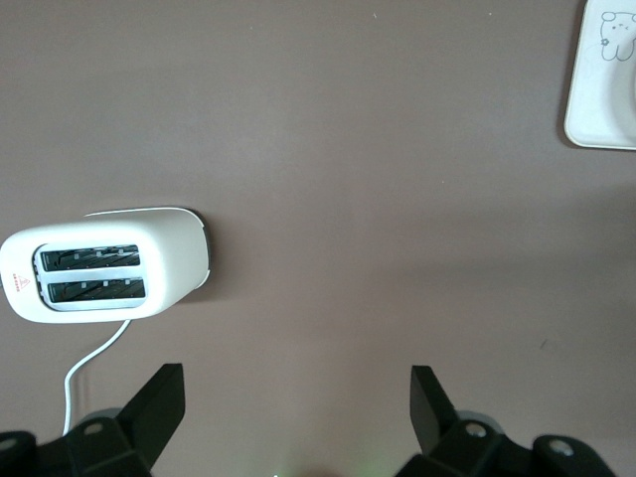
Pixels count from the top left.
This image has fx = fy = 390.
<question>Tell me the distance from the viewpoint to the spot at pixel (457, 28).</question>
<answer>~21.7 inches</answer>
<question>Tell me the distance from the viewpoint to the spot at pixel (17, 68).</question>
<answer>~23.1 inches</answer>
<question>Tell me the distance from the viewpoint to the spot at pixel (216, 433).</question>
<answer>~26.7 inches</answer>
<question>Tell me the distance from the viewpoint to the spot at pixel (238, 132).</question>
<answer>~23.2 inches</answer>
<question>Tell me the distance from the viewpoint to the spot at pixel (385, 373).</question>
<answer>~25.3 inches</answer>
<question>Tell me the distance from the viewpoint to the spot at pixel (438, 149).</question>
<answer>~22.8 inches</answer>
